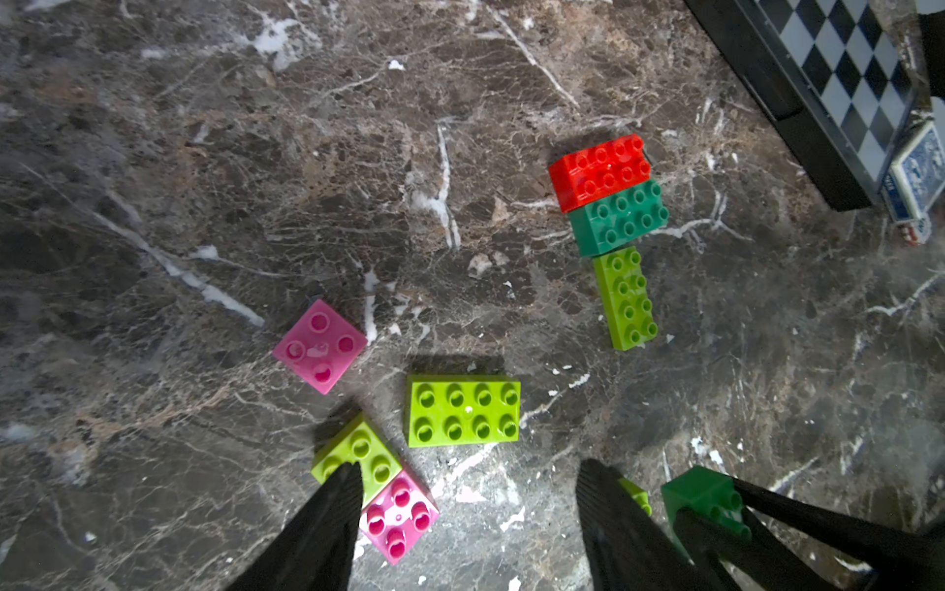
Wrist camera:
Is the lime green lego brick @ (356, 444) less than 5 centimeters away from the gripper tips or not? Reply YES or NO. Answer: NO
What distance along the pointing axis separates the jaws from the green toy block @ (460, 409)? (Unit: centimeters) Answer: Roughly 7.2 centimeters.
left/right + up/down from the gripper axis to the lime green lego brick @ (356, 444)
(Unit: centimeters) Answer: Move 5.3 centimeters left and 5.0 centimeters down.
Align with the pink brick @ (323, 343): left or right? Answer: The answer is left.
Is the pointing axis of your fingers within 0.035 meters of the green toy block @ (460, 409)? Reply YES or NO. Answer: NO
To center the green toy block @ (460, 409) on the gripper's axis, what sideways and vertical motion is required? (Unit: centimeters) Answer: It's 0.2 centimeters left and 5.0 centimeters down in the gripper's frame.
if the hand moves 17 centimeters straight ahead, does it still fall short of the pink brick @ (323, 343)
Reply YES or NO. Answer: NO
